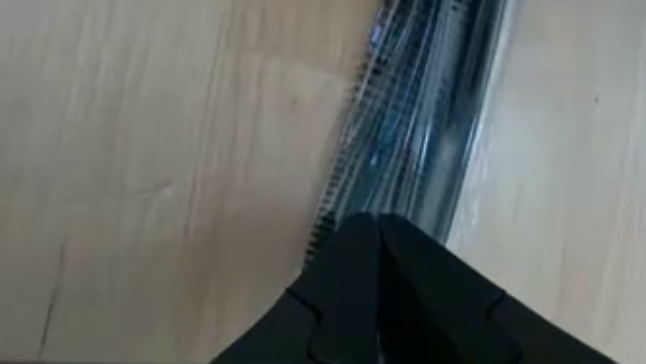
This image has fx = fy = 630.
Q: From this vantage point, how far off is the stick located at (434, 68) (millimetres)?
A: approx. 131 millimetres
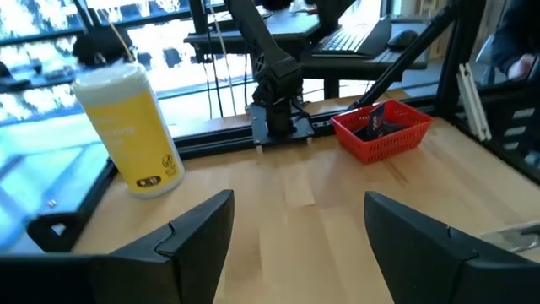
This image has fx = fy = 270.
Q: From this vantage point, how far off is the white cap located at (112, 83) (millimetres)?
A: approx. 377 millimetres
